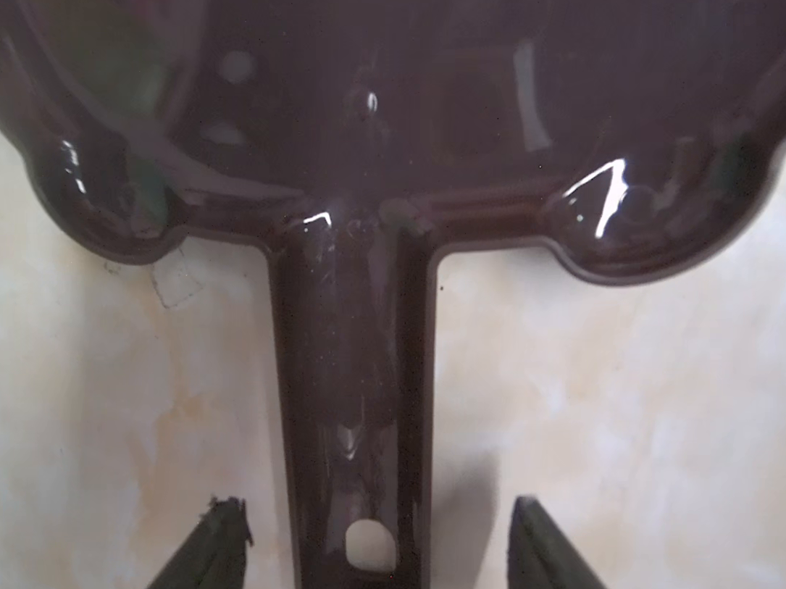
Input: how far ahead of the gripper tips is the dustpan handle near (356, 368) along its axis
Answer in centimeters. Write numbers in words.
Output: two centimetres
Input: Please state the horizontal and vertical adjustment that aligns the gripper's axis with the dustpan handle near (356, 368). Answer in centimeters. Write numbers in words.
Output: left by zero centimetres, up by two centimetres
